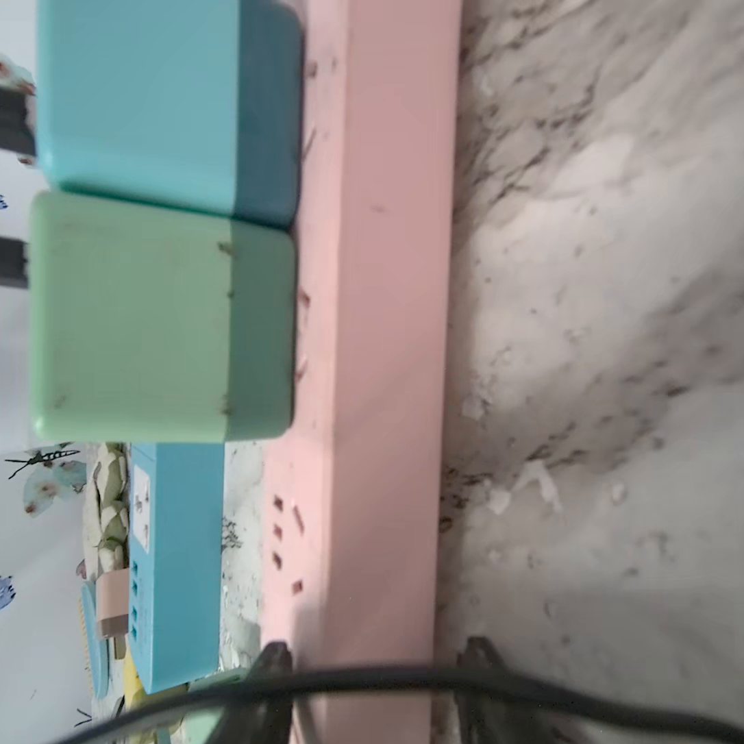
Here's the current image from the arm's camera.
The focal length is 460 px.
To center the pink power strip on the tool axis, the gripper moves 2 mm left and 43 mm up.
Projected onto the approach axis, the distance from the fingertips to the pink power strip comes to 7 mm.
